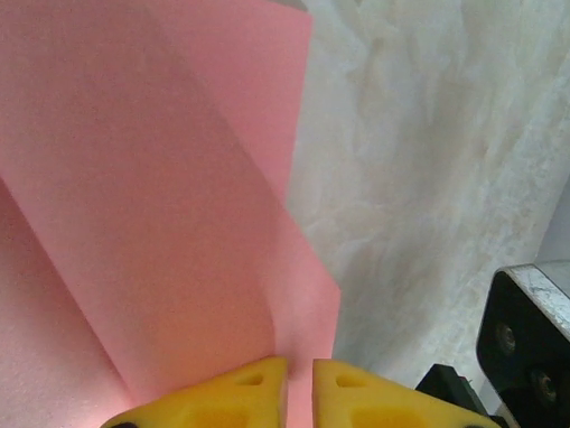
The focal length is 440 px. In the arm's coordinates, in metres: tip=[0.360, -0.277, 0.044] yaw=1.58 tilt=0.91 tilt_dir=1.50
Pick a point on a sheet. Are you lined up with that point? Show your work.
Sheet: pixel (113, 169)
Where the gripper would land, going straight down: (275, 363)
Gap right in the image ≈ -0.021 m
Gap up in the image ≈ 0.050 m
Image right, in the arm's axes = (cos(yaw), sin(yaw)) = (cos(1.58), sin(1.58)) = (-0.009, 1.000)
Image up, in the arm's axes = (-sin(yaw), cos(yaw)) = (-1.000, -0.009)
Move = gap right × image right + gap up × image up = -0.021 × (-0.009, 1.000) + 0.050 × (-1.000, -0.009) = (-0.050, -0.021) m
New position = tip + move = (0.360, -0.277) + (-0.050, -0.021) = (0.310, -0.298) m
Length of the move = √((-0.050)² + (-0.021)²) = 0.054 m
Lined up (within 0.02 m)? 0.054 ≥ 0.02, so no
